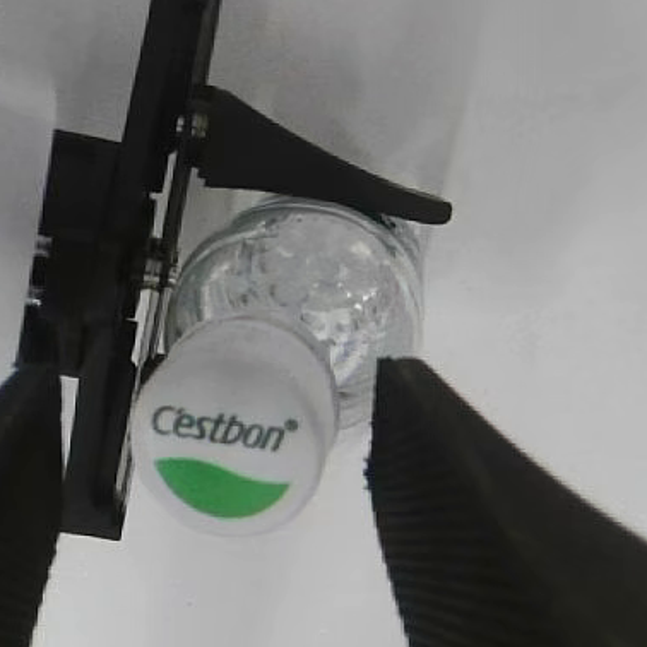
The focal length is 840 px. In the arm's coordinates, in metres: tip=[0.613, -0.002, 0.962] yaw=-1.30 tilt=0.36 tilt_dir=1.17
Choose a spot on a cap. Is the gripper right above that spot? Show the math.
Cap: pixel (235, 445)
Where the gripper would land: (234, 402)
Error right in the image: about 0.000 m
Error up in the image: about -0.007 m
Image right, in the arm's axes = (cos(yaw), sin(yaw)) = (cos(-1.30), sin(-1.30)) = (0.267, -0.964)
Image up, in the arm's axes = (-sin(yaw), cos(yaw)) = (0.964, 0.267)
Move = error right * image right + error up * image up = 0.000 * (0.267, -0.964) + (-0.007) * (0.964, 0.267) = (-0.007, -0.002) m
New position = tip + move = (0.613, -0.002) + (-0.007, -0.002) = (0.606, -0.004) m
Distance to move = sqrt((-0.007)^2 + (-0.002)^2) = 0.007 m
Lined up (within 0.02 m)? 0.007 < 0.02, so yes
